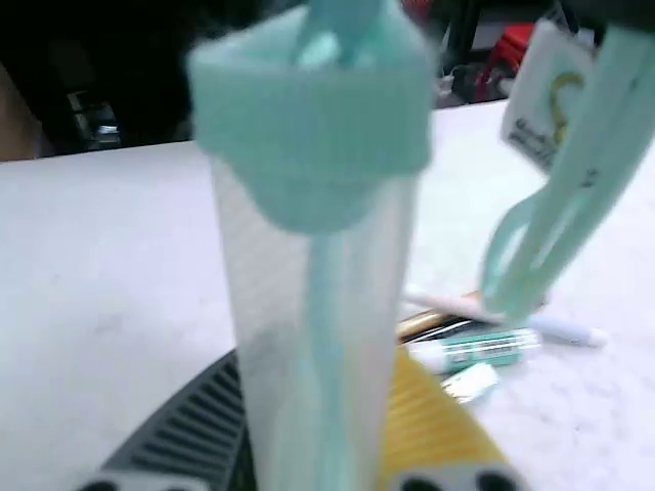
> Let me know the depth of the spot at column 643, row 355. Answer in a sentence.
The depth of the spot at column 643, row 355 is 29.3 cm.
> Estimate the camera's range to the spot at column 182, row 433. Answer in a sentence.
Along the camera's viewing axis, the spot at column 182, row 433 is 10.8 cm out.
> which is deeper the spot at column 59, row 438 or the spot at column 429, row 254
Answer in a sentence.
Of the spot at column 59, row 438 and the spot at column 429, row 254, the one sitting further away is the spot at column 429, row 254.
